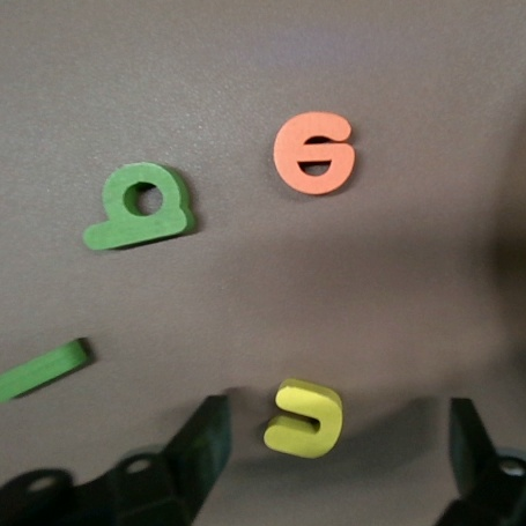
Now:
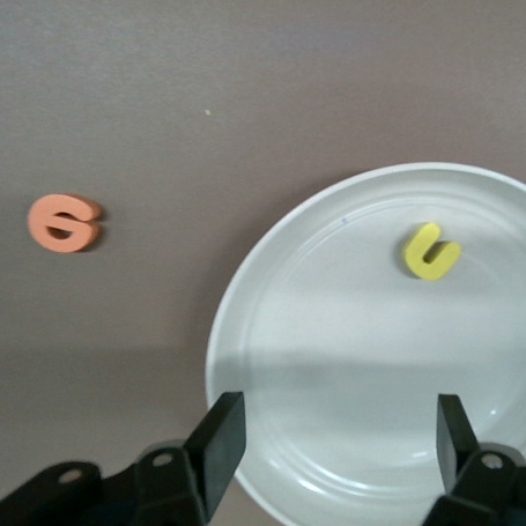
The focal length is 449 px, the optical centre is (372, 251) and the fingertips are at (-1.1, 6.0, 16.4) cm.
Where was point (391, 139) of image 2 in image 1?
out of view
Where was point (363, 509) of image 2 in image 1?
out of view
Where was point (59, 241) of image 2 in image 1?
[317, 178]
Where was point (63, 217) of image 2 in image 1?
[315, 144]
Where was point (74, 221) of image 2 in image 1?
[330, 145]
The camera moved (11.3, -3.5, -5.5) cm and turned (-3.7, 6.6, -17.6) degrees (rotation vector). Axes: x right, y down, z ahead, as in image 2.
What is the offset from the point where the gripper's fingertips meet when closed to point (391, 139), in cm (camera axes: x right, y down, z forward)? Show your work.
In image 1: out of view, so can't triangulate
Depth: about 21.1 cm
Right of the camera = (x - centre x) * depth / focal length = (391 - 372) * 21.1 / 449 = 0.9 cm
Down from the camera = (y - centre y) * depth / focal length = (139 - 251) * 21.1 / 449 = -5.3 cm
From the fingertips = (right, down, depth) - fingertips = (0.9, -5.3, 21.1) - (-1.1, 6.0, 16.4) = (2.0, -11.3, 4.7) cm
Between the fingers? no
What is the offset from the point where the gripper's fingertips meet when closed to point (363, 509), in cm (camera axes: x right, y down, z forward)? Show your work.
In image 1: out of view, so can't triangulate
Depth: about 23.6 cm
Right of the camera = (x - centre x) * depth / focal length = (363 - 372) * 23.6 / 449 = -0.5 cm
Down from the camera = (y - centre y) * depth / focal length = (509 - 251) * 23.6 / 449 = 13.6 cm
From the fingertips = (right, down, depth) - fingertips = (-0.5, 13.6, 23.6) - (-1.1, 6.0, 16.4) = (0.6, 7.6, 7.2) cm
Between the fingers? no
